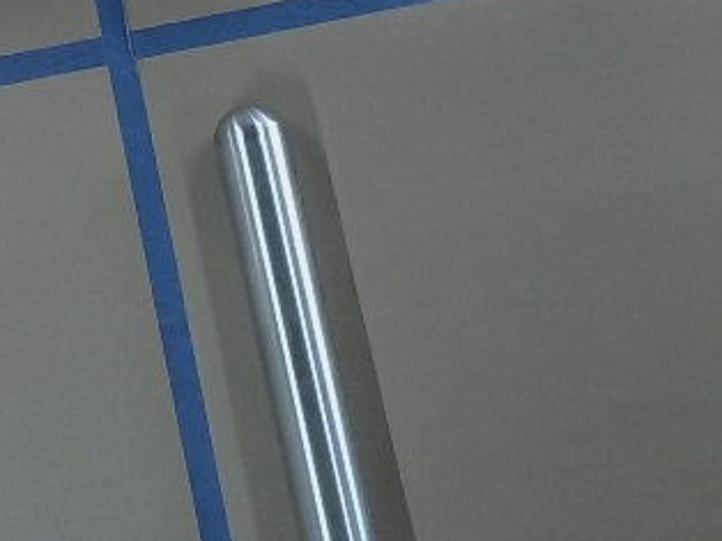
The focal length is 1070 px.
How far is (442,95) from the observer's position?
36.0 cm

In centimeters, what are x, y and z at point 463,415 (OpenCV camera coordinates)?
(3.4, 4.8, 36.8)

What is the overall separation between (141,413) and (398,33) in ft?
0.51

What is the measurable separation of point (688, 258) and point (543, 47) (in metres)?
0.09

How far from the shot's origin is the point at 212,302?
1.176ft

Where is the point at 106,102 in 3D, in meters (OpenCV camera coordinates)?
(-0.085, -0.056, 0.350)

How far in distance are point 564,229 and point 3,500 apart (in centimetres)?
20.8

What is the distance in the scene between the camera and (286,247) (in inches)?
13.75

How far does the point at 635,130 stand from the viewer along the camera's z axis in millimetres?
366

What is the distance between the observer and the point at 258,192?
348 mm

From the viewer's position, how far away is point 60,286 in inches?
13.90

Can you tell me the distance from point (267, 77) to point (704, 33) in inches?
5.86

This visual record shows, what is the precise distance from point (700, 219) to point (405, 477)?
13.2cm

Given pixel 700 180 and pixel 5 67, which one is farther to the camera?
pixel 700 180

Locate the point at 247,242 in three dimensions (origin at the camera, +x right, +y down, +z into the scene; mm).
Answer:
(-38, -9, 353)

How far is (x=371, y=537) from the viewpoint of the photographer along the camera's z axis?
36.0 centimetres

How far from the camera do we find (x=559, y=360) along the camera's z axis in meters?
0.37

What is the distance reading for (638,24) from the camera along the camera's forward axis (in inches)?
14.32

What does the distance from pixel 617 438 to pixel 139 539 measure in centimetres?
16.3
